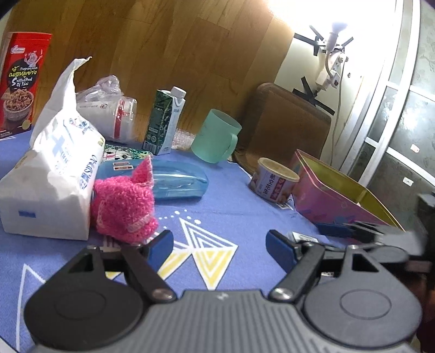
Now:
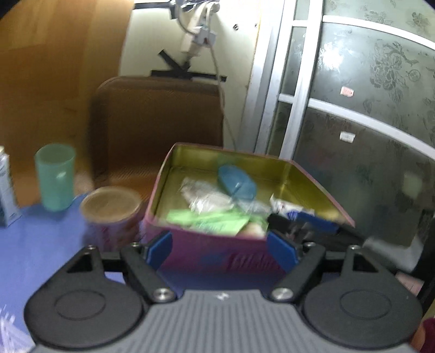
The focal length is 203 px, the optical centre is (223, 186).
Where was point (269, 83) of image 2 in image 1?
[361, 126]
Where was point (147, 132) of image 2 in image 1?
[281, 133]
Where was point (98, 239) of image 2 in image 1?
[271, 187]
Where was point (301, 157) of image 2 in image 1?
[373, 189]
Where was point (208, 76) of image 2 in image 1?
[325, 107]
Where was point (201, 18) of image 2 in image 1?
[334, 64]
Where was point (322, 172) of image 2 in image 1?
[385, 203]
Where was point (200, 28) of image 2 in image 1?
[335, 72]
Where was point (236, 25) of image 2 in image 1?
[349, 73]
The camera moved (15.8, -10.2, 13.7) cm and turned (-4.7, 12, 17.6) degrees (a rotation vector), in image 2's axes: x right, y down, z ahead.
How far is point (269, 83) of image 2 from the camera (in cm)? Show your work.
In image 1: (361, 126)
Lens distortion: too large to triangulate
Depth by eye ≈ 57.5 cm
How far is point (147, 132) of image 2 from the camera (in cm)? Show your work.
In image 1: (281, 133)
Lens distortion: too large to triangulate
Depth by eye ≈ 40.8 cm
